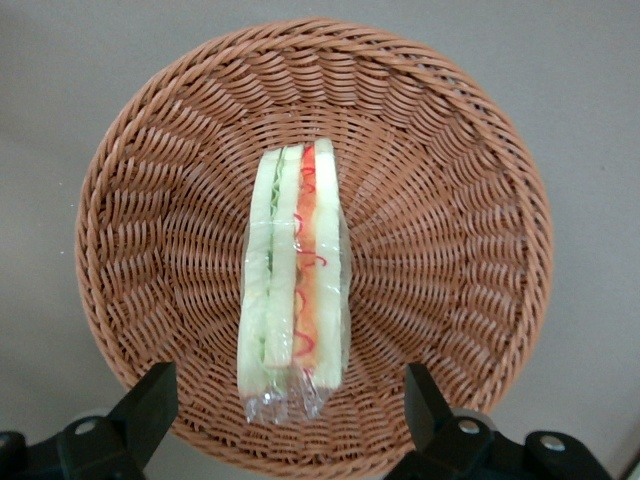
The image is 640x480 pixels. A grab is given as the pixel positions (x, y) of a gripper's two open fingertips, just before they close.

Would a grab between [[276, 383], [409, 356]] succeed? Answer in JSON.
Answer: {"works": false, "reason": "finger_hits_object"}

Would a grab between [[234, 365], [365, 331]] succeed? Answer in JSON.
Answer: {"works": true}

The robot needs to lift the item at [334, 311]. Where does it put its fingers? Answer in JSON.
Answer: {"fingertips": [[214, 285], [376, 303]]}

